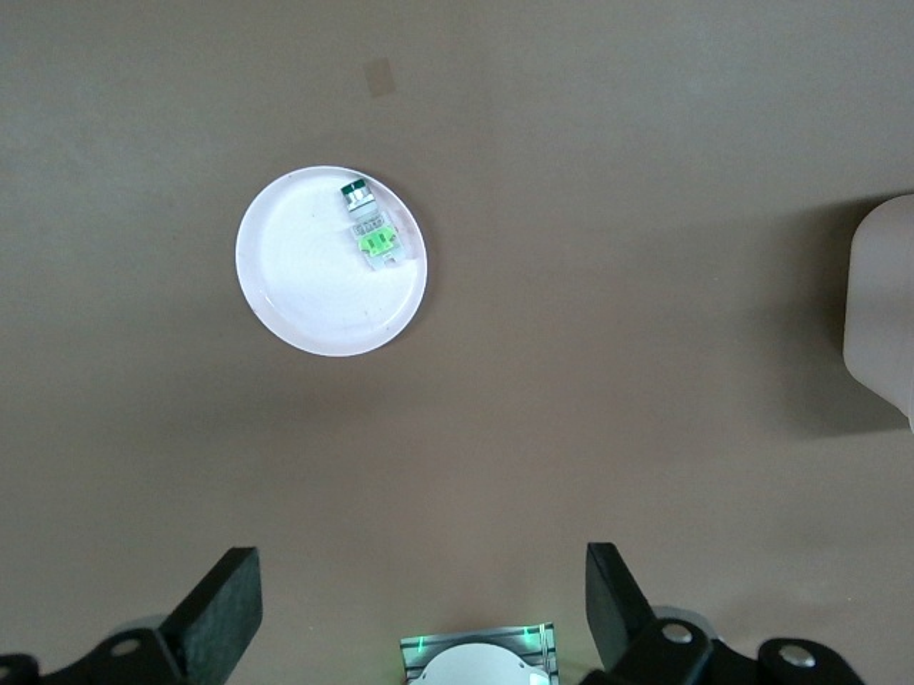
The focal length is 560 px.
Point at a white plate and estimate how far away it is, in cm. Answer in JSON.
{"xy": [312, 288], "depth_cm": 55.8}
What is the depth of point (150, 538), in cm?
65.3
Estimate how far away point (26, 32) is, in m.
0.488
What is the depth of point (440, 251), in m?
0.550
